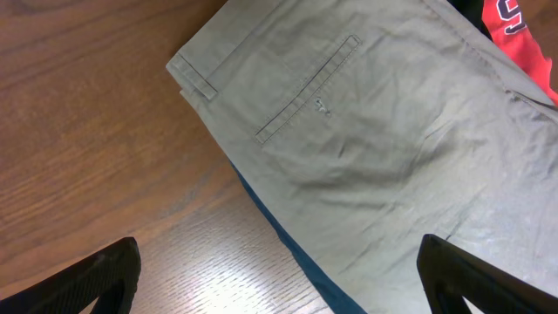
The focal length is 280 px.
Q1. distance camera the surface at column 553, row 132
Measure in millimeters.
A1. 286

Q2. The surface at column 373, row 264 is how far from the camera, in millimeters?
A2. 299

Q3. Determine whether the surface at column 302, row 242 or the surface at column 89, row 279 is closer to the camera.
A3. surface at column 89, row 279

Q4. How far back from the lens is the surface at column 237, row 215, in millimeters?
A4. 301

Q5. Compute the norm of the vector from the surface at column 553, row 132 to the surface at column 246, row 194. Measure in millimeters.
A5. 321

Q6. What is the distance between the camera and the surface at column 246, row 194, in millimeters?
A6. 301

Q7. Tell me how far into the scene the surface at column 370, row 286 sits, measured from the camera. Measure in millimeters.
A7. 304

